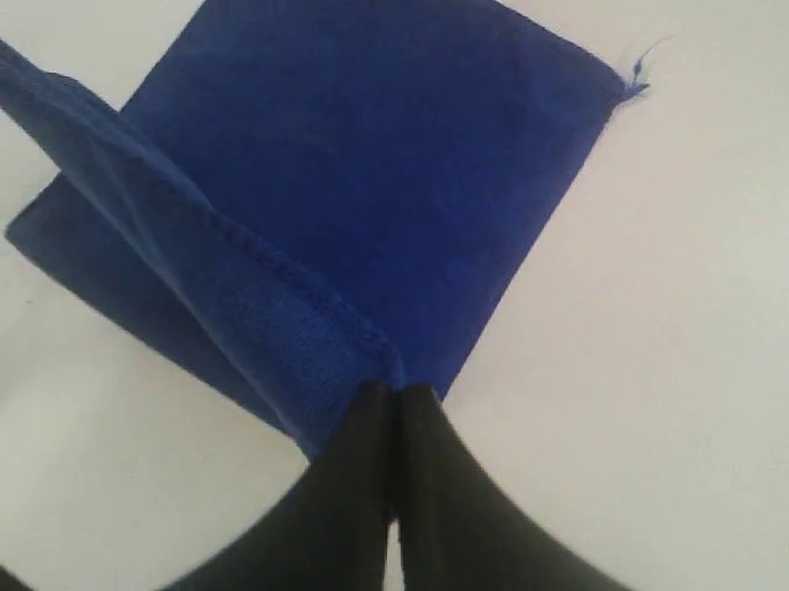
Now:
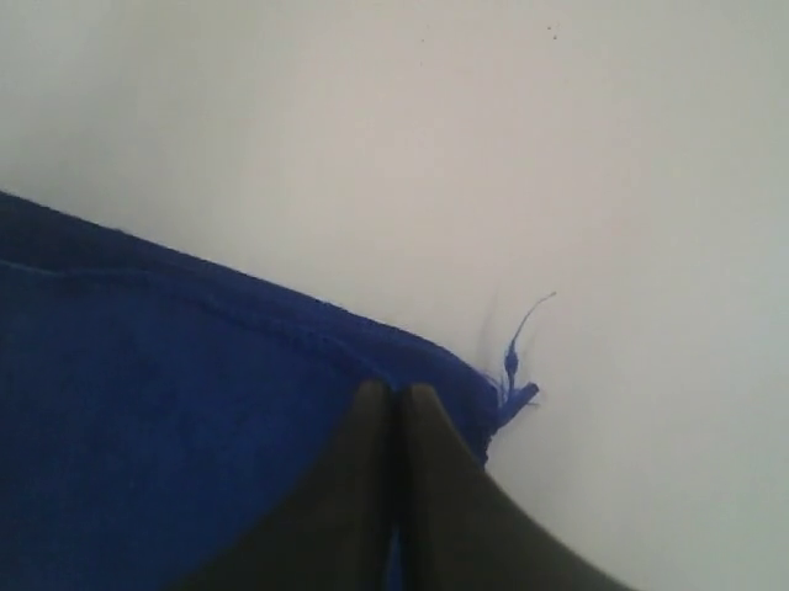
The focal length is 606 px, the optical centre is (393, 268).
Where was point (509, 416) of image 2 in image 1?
[629, 96]
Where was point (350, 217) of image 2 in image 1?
out of view
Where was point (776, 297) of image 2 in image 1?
out of view
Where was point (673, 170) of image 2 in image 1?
out of view
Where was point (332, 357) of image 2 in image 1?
[535, 47]
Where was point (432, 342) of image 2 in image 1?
[593, 51]
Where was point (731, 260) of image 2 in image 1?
[782, 43]
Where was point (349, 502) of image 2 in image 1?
on the gripper
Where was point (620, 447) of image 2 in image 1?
[687, 123]
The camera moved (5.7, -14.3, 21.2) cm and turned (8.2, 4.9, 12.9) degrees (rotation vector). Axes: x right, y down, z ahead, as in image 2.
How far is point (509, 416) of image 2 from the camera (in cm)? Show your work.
Same point in image 1: (629, 96)
Lens distortion: small
With the camera's turn undone = (629, 96) rotated by (-8.2, -4.9, -12.9) degrees = (533, 150)
Parallax in y = 150 - 416 = -266 px
Pixels from centre = 150 - 268 = -118 px
Depth = (focal length · move down - pixels from centre · move ahead) / parallax = (606 · (-14.3) - (-118) · 21.2) / (-266) = (-8665.8 - (-2501.6)) / (-266) = -6164.2 / (-266) = 23.2 cm
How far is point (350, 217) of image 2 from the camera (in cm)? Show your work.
Same point in image 1: out of view, so can't triangulate
Depth ≈ 26.8 cm
